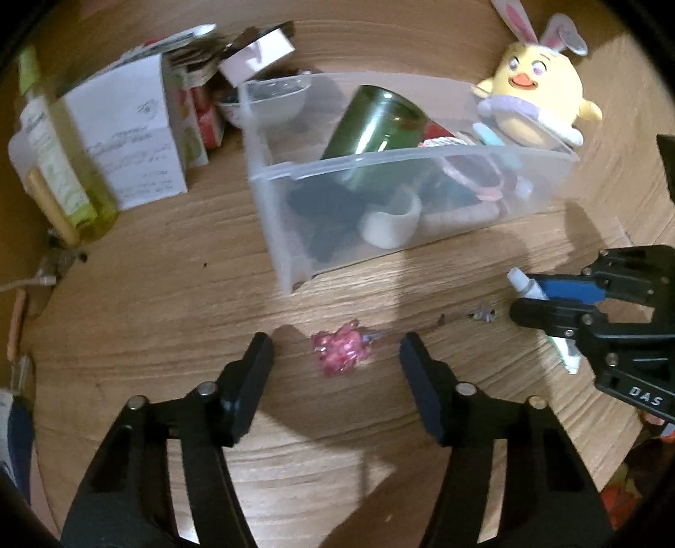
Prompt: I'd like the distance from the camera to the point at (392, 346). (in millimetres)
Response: 126 mm

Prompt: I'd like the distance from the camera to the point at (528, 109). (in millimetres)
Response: 206 mm

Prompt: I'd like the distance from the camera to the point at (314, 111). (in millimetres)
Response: 204 mm

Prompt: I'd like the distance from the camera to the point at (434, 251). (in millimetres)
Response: 162 mm

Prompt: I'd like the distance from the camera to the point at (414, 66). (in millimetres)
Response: 273 mm

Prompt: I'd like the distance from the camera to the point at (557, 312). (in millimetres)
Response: 96 mm

